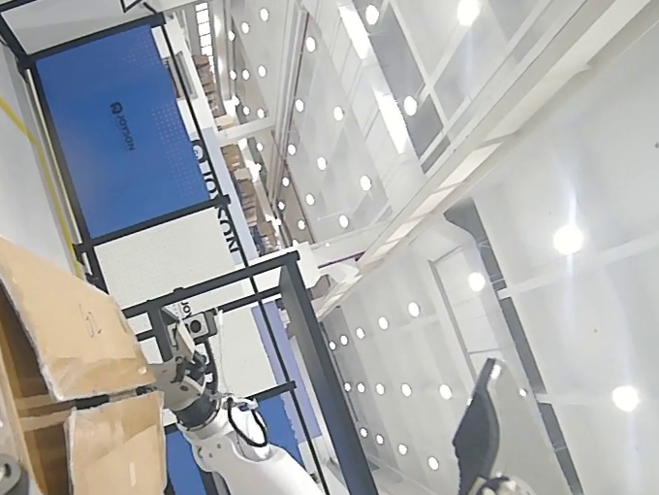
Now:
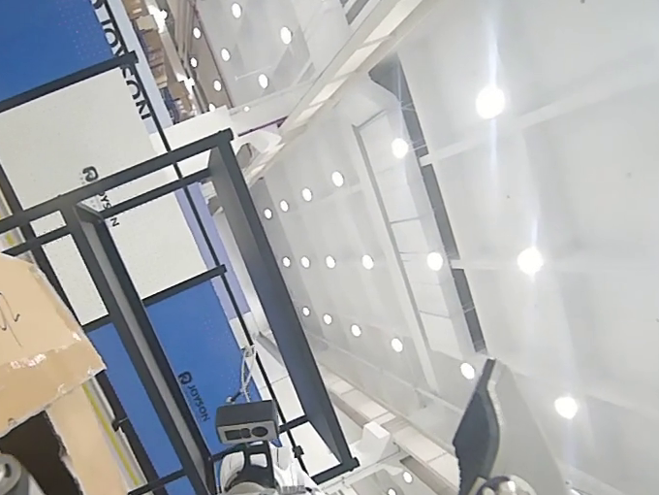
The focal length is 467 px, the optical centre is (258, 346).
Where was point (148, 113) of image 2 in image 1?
[236, 247]
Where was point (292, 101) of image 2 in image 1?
[369, 238]
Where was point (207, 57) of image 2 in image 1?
[294, 201]
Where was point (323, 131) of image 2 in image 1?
[399, 265]
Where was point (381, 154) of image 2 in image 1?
[457, 287]
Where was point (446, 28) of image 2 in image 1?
[518, 174]
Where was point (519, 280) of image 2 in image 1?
[616, 417]
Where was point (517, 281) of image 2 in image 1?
[614, 419]
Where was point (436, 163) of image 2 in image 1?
[515, 296]
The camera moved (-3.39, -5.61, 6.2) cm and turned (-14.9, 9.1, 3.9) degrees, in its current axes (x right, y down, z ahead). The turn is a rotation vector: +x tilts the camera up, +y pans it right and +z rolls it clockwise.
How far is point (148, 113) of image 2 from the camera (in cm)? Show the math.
In image 1: (236, 247)
Lens distortion: small
Corrected for the turn = (236, 247) rotated by (14.9, -9.1, -3.9) degrees = (142, 110)
Disparity in x = 142 - 148 = -6 px, too small to triangulate
Depth ~ 282.4 cm
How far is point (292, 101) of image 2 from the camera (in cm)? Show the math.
In image 1: (369, 238)
Lens distortion: small
Corrected for the turn = (369, 238) rotated by (14.9, -9.1, -3.9) degrees = (287, 97)
Disparity in x = 287 - 292 = -5 px, too small to triangulate
Depth ~ 577.6 cm
